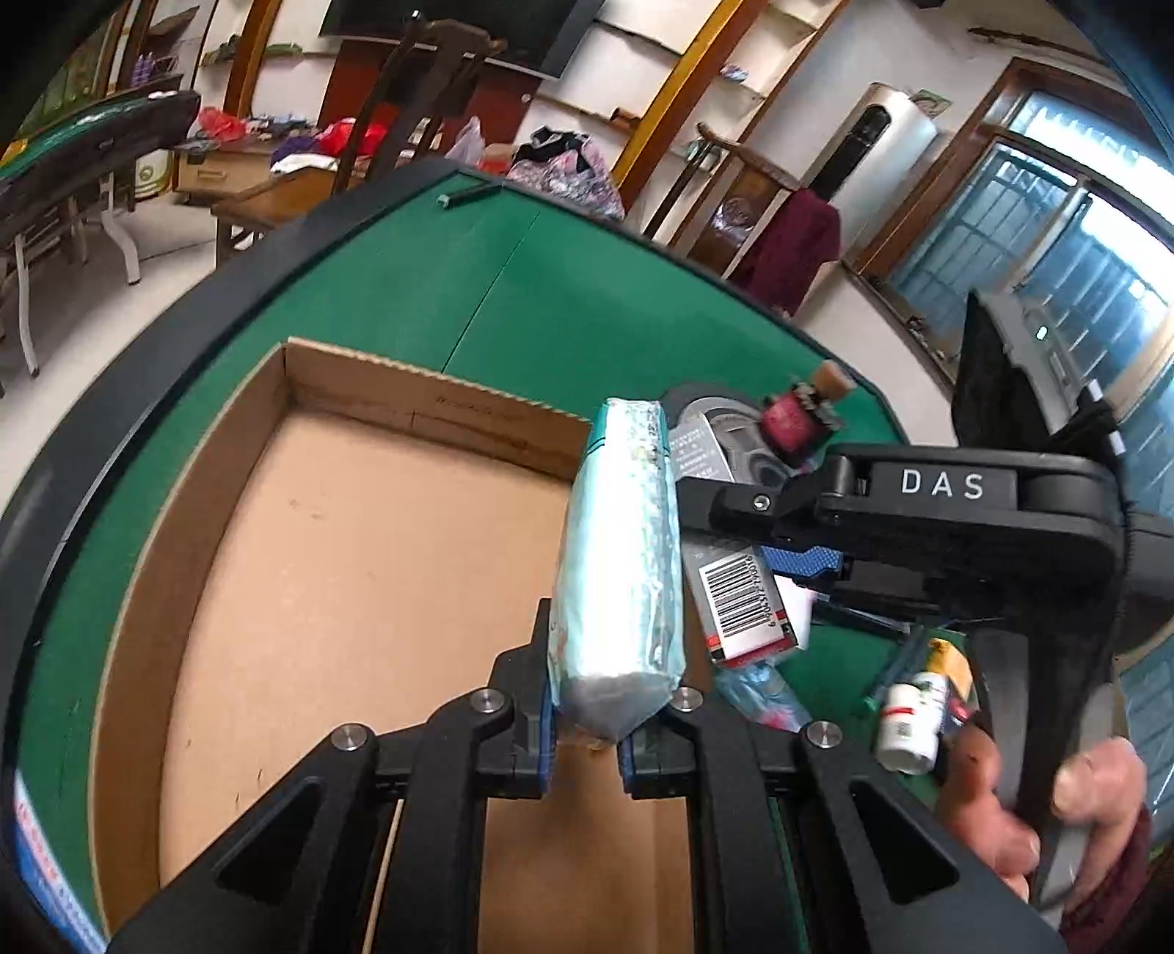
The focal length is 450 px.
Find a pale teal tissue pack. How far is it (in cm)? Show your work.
Position in the image: (621, 565)
Endpoints: (558, 567), (681, 574)
Size in pixels = √((681 - 558)² + (574 - 567)²) = 123 px
Real size ≈ 2.4 cm
Distance = focal length × real size / size in pixels = 450 × 2.4 / 123 = 8.8 cm
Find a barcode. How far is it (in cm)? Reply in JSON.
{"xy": [742, 599], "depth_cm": 14.0}
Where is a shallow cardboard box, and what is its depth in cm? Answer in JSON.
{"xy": [344, 557], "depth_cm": 15.8}
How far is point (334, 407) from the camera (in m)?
0.189
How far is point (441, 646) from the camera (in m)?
0.155
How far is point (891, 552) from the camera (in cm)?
9.7
